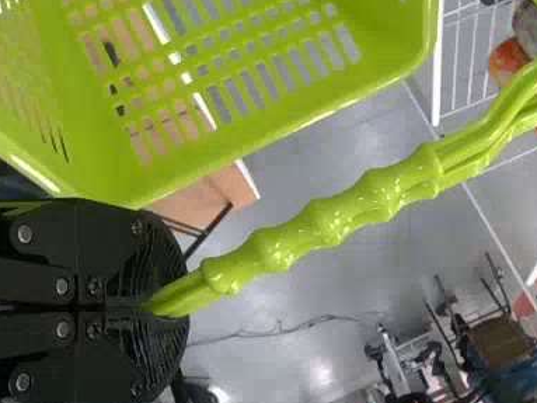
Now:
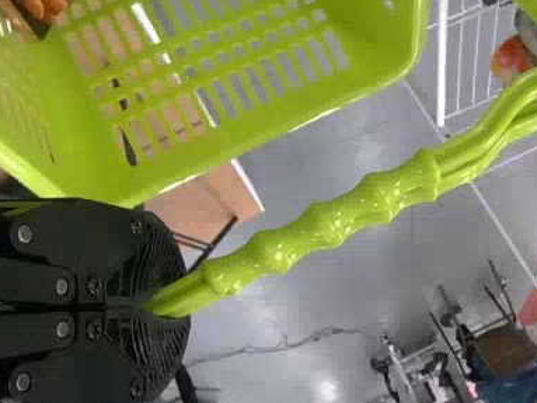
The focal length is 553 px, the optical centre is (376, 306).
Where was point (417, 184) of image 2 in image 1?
moved
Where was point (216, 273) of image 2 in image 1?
moved
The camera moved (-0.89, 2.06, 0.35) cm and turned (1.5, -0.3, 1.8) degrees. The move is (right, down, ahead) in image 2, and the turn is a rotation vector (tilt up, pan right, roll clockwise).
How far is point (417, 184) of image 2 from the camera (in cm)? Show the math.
Match in image 1: it moved, so can't triangulate
Depth ≈ 17.9 cm
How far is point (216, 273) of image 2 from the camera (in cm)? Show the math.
Match in image 1: it moved, so can't triangulate
Depth ≈ 17.4 cm
